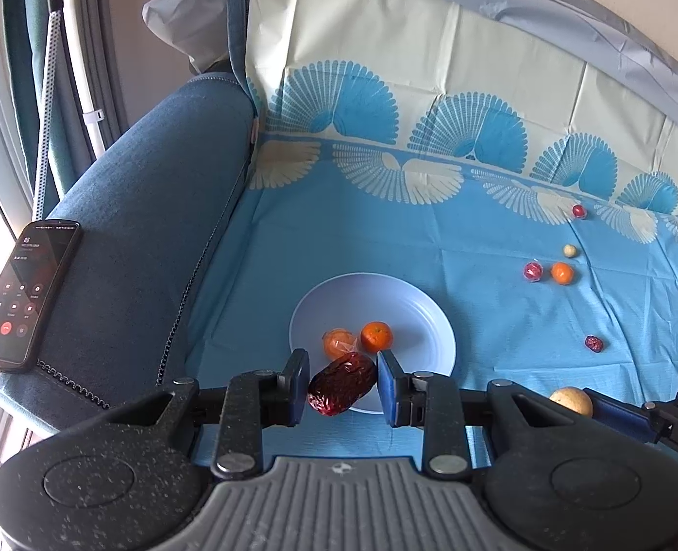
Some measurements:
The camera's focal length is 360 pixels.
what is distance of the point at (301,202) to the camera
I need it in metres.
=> 0.595 m
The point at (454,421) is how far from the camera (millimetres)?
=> 76 mm
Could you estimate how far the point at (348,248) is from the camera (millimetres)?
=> 533 mm
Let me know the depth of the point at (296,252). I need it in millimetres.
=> 512 mm
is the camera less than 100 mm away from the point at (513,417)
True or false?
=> True
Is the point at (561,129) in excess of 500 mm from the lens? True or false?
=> True
